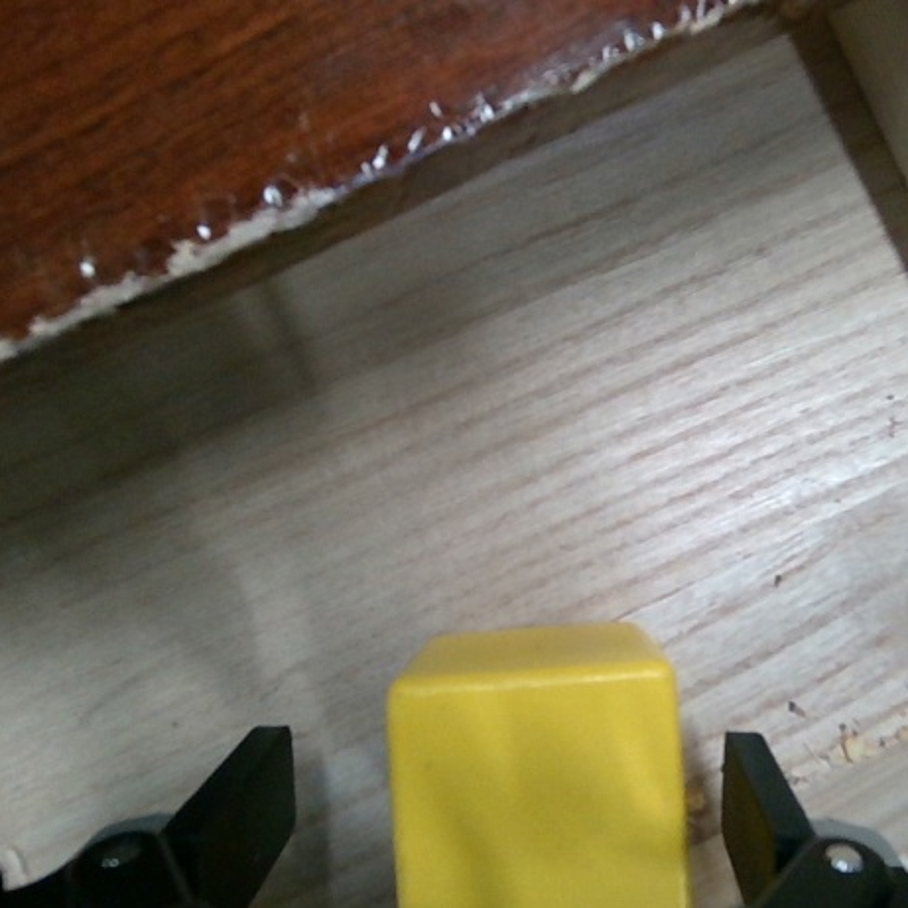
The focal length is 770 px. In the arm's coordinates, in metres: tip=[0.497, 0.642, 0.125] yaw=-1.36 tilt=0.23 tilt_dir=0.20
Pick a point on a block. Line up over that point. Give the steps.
Block: at (540, 786)
Where the gripper would land: (516, 753)
Error right in the image ≈ 0.007 m
Error up in the image ≈ 0.004 m
Image right, in the arm's axes = (cos(yaw), sin(yaw)) = (cos(-1.36), sin(-1.36)) = (0.209, -0.978)
Image up, in the arm's axes = (-sin(yaw), cos(yaw)) = (0.978, 0.209)
Move = error right · image right + error up · image up = 0.007 · (0.209, -0.978) + 0.004 · (0.978, 0.209) = (0.005, -0.006) m
Goal = tip + move = (0.497, 0.642) + (0.005, -0.006) = (0.502, 0.636) m
Distance to move = √(0.005² + (-0.006)²) = 0.008 m
Already lined up (within 0.02 m)? 0.008 < 0.02, so yes
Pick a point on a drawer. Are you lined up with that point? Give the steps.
Drawer: at (619, 434)
Where the gripper would land: (516, 753)
Error right in the image ≈ 0.024 m
Error up in the image ≈ 0.070 m
Image right, in the arm's axes = (cos(yaw), sin(yaw)) = (cos(-1.36), sin(-1.36)) = (0.209, -0.978)
Image up, in the arm's axes = (-sin(yaw), cos(yaw)) = (0.978, 0.209)
Move = error right · image right + error up · image up = 0.024 · (0.209, -0.978) + 0.070 · (0.978, 0.209) = (0.073, -0.009) m
Goal = tip + move = (0.497, 0.642) + (0.073, -0.009) = (0.570, 0.633) m
Distance to move = √(0.073² + (-0.009)²) = 0.074 m
Lined up (within 0.02 m)? 0.074 ≥ 0.02, so no
